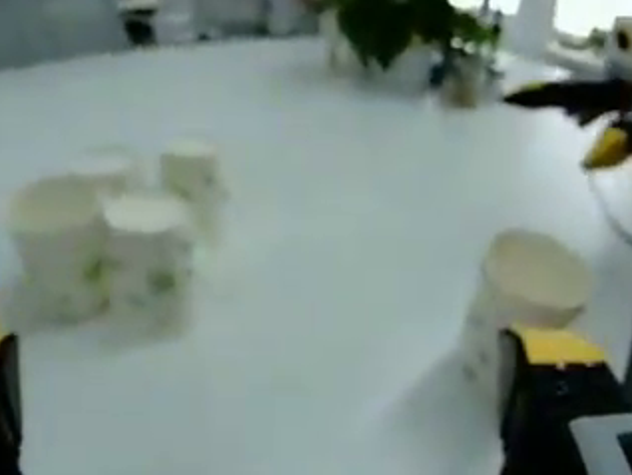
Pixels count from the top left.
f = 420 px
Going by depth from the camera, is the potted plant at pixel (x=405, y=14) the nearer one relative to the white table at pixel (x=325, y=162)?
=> no
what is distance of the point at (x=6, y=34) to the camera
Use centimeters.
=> roughly 75.6cm
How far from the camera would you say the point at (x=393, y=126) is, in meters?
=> roughly 0.656m
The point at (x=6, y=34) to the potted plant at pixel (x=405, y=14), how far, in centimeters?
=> roughly 95.0cm
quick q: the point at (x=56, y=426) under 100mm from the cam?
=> no
